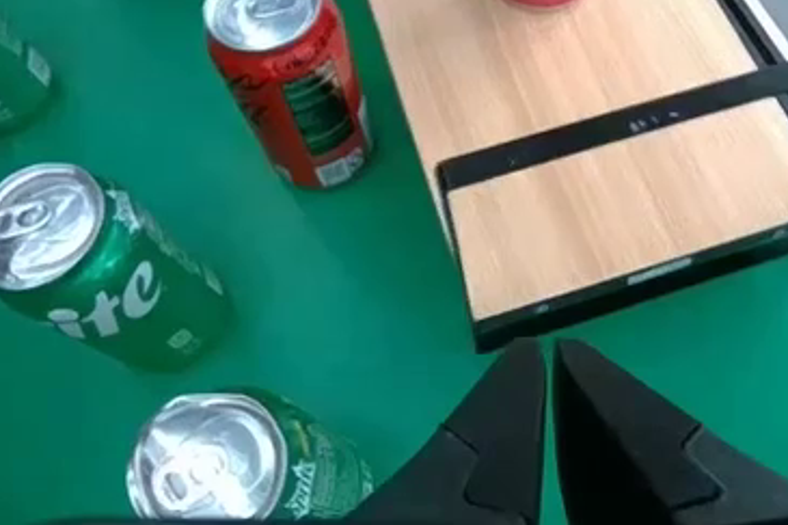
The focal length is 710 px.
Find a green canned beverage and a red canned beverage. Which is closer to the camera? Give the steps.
Green canned beverage: pixel (80, 262), depth ≈ 27.3 cm
Red canned beverage: pixel (277, 39), depth ≈ 31.6 cm
Depths: 27.3 < 31.6
Closer: green canned beverage
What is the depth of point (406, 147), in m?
0.429
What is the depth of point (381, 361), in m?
0.375
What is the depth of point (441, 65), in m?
0.399
